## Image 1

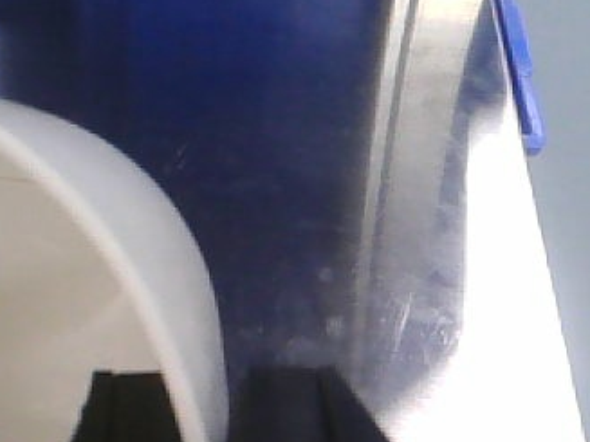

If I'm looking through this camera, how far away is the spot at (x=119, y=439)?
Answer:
~9 centimetres
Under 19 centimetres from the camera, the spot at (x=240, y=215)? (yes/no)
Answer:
no
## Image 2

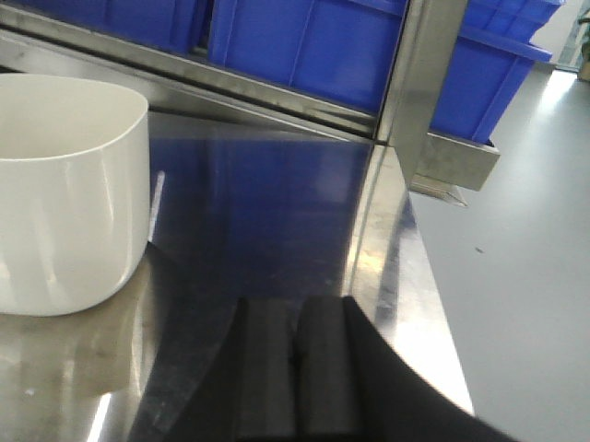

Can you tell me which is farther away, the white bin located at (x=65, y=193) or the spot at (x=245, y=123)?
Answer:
the spot at (x=245, y=123)
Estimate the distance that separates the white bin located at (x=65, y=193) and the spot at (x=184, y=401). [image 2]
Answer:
~13 centimetres
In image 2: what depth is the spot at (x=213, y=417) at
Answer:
~7 centimetres
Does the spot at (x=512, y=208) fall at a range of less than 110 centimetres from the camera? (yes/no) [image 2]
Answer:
no
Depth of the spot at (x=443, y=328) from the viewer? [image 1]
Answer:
~36 centimetres
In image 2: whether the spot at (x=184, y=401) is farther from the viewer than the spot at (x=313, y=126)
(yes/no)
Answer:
no
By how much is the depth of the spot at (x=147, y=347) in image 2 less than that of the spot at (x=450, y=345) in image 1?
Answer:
7 centimetres
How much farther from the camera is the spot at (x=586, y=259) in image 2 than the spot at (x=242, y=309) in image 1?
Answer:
161 centimetres
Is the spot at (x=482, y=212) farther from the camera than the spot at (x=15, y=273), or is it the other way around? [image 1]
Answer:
the spot at (x=482, y=212)
